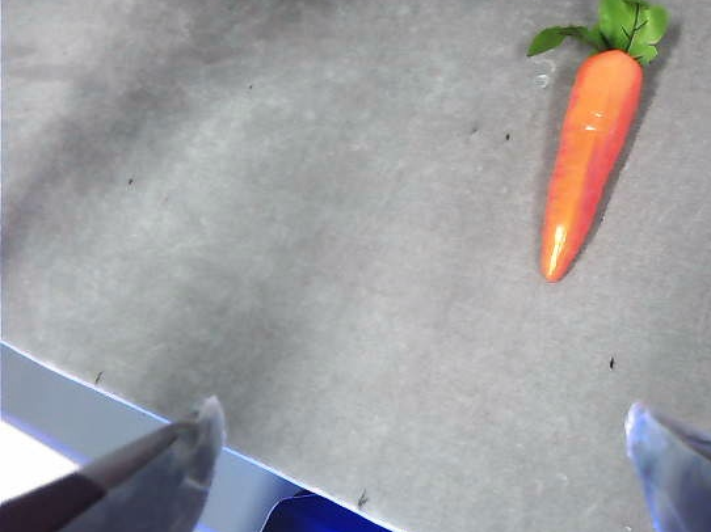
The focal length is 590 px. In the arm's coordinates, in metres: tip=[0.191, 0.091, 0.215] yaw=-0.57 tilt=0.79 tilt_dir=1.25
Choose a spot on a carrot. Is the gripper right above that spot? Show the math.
Carrot: pixel (589, 139)
Going straight down, the gripper lands at: (517, 495)
Gap right in the picture ≈ 0.055 m
Gap up in the picture ≈ 0.193 m
Picture right, in the arm's axes = (cos(yaw), sin(yaw)) = (cos(-0.57), sin(-0.57)) = (0.842, -0.540)
Picture up, in the arm's axes = (-sin(yaw), cos(yaw)) = (0.540, 0.842)
Move = gap right * picture right + gap up * picture up = 0.055 * (0.842, -0.540) + 0.193 * (0.540, 0.842) = (0.151, 0.133) m
New position = tip + move = (0.191, 0.091) + (0.151, 0.133) = (0.342, 0.224) m
Length of the move = sqrt(0.151^2 + 0.133^2) = 0.201 m
Lined up (within 0.02 m)? 0.201 >= 0.02, so no
